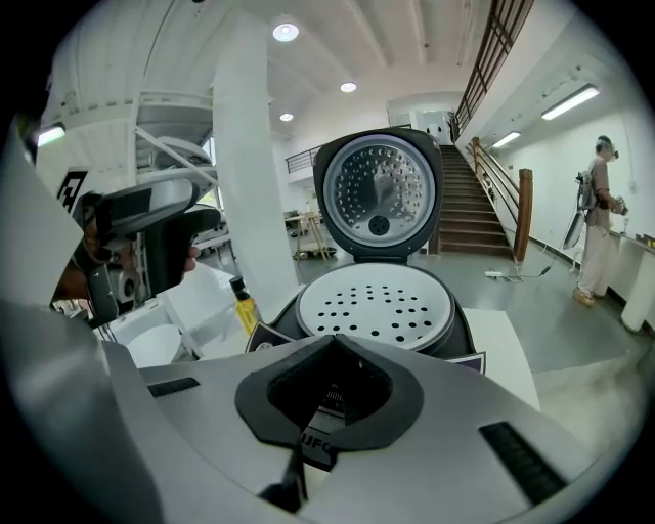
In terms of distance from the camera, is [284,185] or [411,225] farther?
[284,185]

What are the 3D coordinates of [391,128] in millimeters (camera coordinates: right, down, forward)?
(103, -243, 224)

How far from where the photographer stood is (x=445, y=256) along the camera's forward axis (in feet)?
6.322

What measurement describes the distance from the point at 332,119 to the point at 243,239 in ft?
23.943

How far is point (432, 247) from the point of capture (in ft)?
6.656

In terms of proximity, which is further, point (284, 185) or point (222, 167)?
point (284, 185)

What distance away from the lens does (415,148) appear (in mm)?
230

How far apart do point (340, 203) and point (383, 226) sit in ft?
0.363

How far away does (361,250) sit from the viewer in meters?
0.363

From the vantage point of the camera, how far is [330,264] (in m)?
2.208

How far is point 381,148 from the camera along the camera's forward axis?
25.4cm

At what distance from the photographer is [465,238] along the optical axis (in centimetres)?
201.2

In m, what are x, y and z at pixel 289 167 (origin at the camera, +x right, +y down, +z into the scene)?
(-2.101, -4.223, 6.254)

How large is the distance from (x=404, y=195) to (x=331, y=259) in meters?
2.104

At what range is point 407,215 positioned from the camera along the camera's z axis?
0.999 ft

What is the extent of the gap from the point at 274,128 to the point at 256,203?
23.695ft

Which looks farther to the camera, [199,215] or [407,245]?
[407,245]
